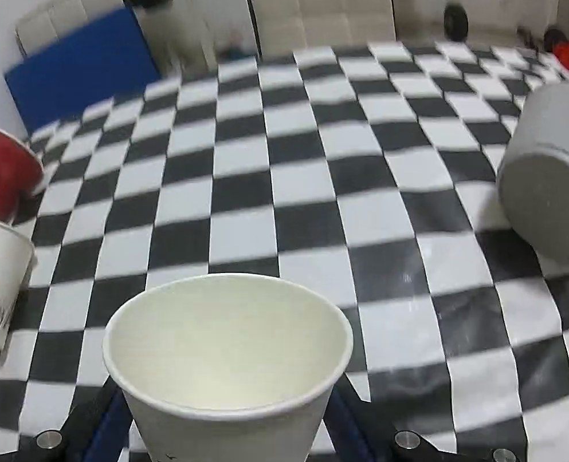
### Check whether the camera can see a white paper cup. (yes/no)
yes

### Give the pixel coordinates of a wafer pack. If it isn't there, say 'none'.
none

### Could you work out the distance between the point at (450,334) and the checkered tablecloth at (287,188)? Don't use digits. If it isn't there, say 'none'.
fourteen centimetres

